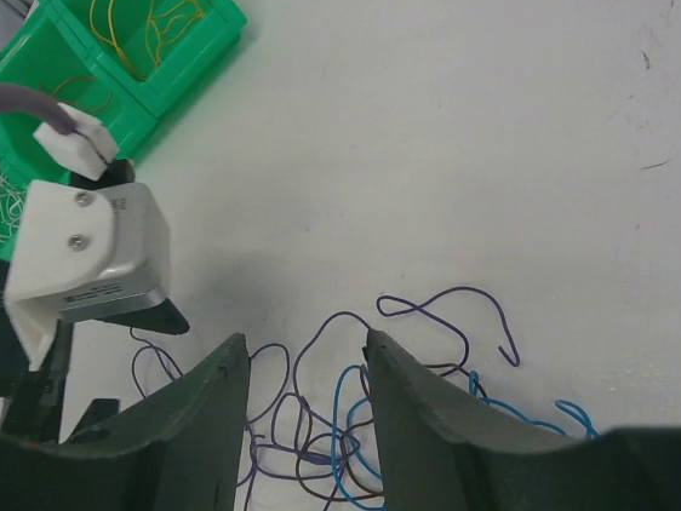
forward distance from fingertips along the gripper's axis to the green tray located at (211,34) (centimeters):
34.9
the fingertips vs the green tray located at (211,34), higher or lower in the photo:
lower
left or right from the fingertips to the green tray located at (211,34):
left
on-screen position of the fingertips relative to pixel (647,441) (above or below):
above
